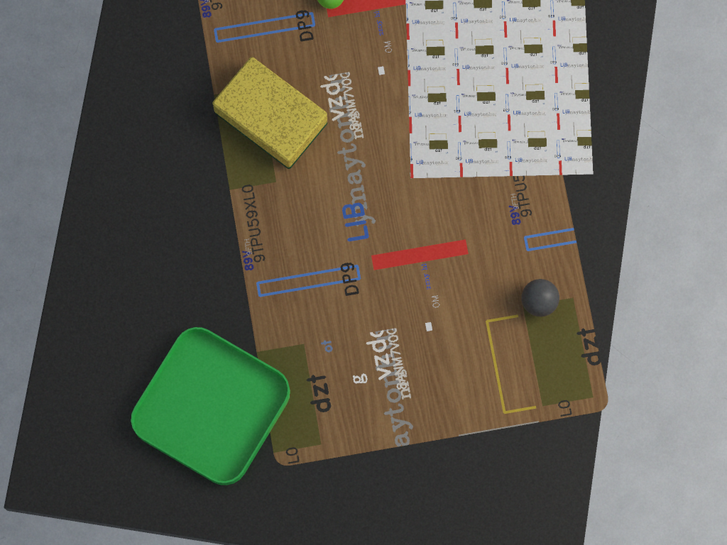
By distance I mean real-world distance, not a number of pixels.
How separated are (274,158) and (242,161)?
0.037 meters

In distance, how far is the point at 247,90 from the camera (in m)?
2.561

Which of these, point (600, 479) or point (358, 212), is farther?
point (600, 479)

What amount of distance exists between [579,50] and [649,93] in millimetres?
773

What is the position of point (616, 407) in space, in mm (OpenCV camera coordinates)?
(368, 197, 3247)

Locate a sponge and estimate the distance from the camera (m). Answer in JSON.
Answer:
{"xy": [270, 113], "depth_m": 2.554}

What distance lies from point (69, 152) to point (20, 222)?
12.8cm

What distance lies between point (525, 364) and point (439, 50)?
386 millimetres

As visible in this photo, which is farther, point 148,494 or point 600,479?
point 600,479

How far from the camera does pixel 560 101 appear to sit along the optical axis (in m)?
2.594

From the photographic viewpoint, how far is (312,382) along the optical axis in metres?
2.517

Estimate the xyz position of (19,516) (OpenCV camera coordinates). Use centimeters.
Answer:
(-49.5, 35.2, 321.4)

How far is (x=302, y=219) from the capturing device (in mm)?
2562

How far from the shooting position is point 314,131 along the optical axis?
2555 millimetres

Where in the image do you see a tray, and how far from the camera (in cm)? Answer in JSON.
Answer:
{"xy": [210, 406], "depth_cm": 250.8}

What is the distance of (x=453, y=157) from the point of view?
257.8 cm

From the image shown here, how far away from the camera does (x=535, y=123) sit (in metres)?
2.587

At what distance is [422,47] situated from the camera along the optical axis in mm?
2610
